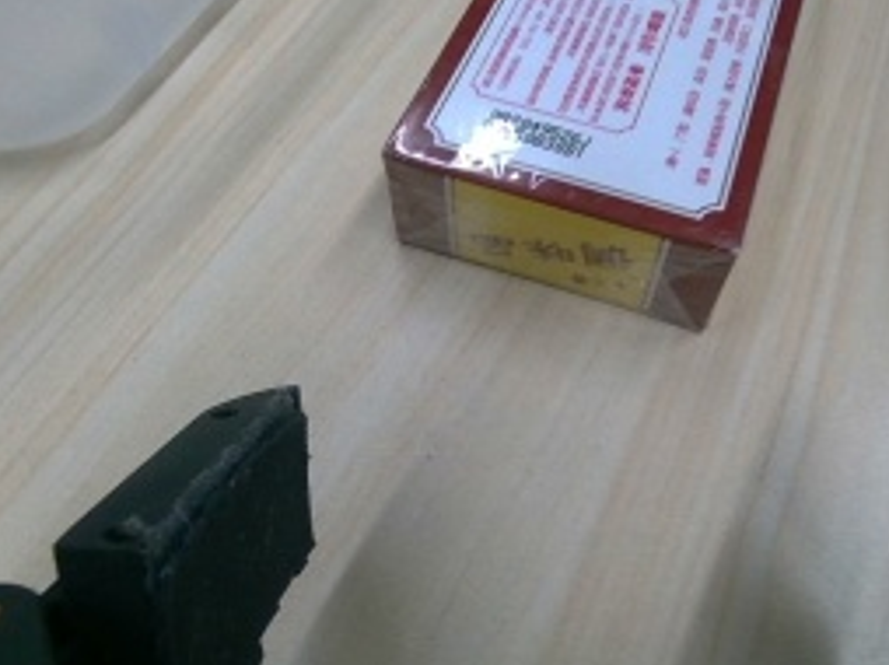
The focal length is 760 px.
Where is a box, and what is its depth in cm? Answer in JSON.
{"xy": [579, 145], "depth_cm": 12.5}
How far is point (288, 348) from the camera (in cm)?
13.3
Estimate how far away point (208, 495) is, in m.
0.07
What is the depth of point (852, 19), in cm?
18.2
